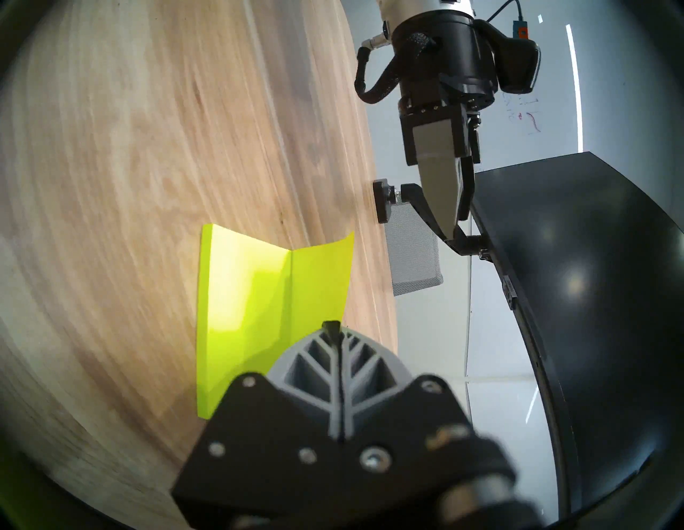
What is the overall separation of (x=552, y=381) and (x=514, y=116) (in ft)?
6.258

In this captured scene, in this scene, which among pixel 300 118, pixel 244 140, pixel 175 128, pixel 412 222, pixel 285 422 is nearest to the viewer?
pixel 285 422

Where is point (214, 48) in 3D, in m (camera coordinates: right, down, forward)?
(-0.062, -0.105, 0.112)

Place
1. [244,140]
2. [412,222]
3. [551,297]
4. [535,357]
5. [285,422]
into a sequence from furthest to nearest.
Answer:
1. [412,222]
2. [551,297]
3. [535,357]
4. [244,140]
5. [285,422]

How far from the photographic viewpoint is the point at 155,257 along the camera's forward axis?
0.273 feet

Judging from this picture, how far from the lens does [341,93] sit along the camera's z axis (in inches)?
14.24

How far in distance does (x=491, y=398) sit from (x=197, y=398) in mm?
3109

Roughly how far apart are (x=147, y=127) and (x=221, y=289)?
0.221 feet

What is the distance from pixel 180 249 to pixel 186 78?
0.073m

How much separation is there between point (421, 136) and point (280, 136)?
0.312 ft

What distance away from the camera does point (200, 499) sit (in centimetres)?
3.9

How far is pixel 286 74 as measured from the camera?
0.624ft

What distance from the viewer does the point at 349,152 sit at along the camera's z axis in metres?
0.380

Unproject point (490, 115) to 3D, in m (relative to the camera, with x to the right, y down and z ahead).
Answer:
(1.001, -0.944, 1.550)

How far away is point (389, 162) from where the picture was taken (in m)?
1.877

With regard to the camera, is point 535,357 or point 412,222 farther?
point 412,222

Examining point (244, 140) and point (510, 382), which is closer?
point (244, 140)

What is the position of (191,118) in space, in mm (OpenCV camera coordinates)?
(-62, -60, 100)

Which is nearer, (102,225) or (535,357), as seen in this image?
(102,225)

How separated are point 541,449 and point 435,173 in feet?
10.862

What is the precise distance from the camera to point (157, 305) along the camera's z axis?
82 mm

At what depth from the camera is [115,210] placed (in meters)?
0.070

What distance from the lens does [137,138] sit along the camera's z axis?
0.077 meters
